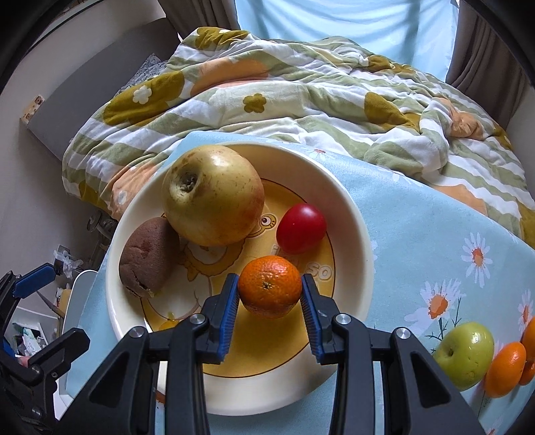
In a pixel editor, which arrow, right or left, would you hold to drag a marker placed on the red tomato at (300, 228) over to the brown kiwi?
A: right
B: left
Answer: B: left
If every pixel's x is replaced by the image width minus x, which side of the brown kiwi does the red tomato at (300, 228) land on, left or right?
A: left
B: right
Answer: A: left
